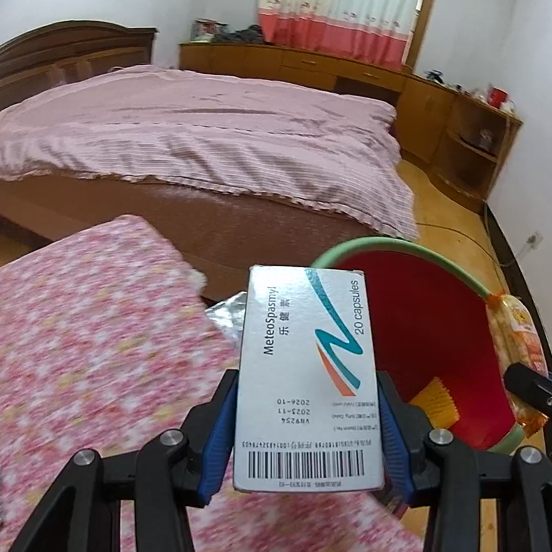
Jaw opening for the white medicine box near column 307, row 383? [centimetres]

4.8

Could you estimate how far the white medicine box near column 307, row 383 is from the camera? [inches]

4.0

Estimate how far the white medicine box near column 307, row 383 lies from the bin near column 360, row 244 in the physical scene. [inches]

8.8

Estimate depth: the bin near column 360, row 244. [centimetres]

30.5

